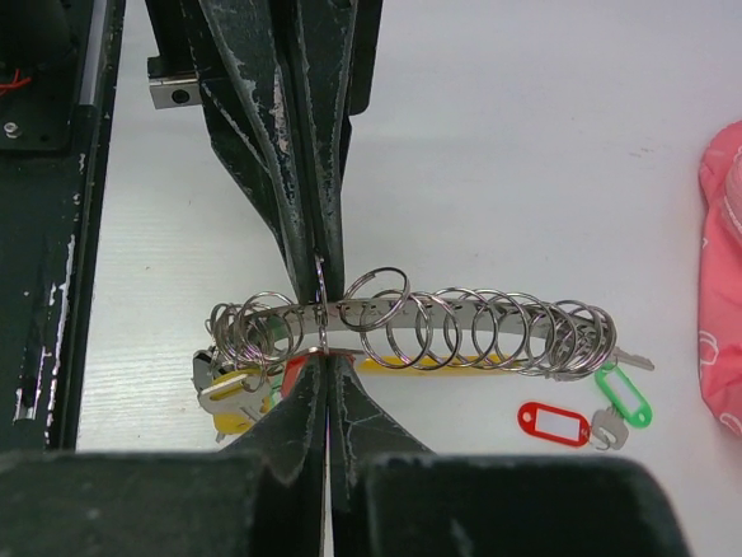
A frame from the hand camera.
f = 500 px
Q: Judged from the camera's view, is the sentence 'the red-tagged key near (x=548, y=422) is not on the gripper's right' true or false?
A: false
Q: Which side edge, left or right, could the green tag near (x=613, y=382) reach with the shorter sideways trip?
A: right
